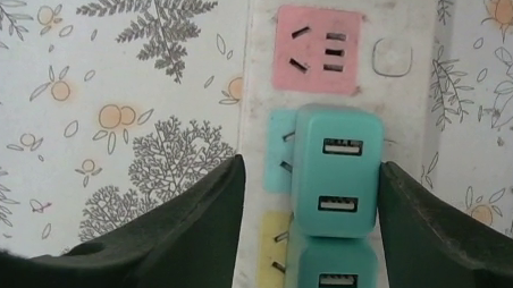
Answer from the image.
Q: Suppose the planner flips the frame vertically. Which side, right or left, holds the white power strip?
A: right
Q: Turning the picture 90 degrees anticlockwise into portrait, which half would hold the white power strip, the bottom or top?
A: top
